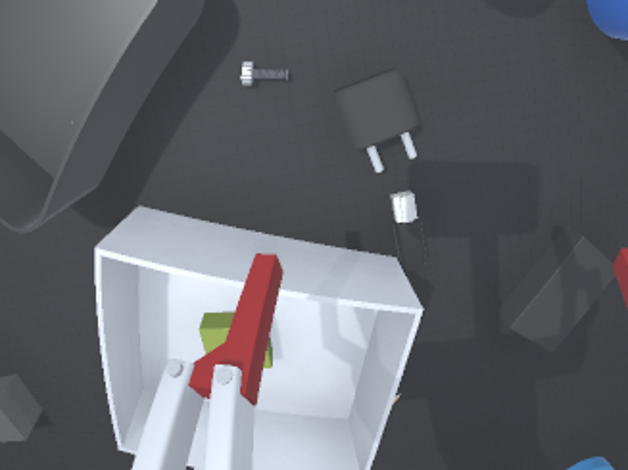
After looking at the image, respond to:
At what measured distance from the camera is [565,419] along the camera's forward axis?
1.048ft

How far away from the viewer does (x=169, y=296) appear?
0.25 metres

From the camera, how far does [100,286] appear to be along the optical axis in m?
0.18

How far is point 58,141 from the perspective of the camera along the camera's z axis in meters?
0.21

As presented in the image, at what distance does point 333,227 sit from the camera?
0.24 metres

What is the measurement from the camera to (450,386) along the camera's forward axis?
28.9 cm

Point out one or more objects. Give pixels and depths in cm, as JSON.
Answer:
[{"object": "block", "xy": [14, 403], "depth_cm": 26.2}, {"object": "bin", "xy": [310, 342], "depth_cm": 26.4}, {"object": "plug", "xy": [408, 231], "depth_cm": 22.7}, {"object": "bolt", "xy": [260, 73], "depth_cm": 20.0}]

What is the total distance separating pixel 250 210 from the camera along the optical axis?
23.4 centimetres

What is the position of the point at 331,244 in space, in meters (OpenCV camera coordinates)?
(0.010, 0.005, 0.243)

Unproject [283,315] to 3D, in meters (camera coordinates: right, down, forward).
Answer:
(-0.020, 0.049, 0.256)

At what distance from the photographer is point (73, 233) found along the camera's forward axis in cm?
23.7

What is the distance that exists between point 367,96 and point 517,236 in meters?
0.14
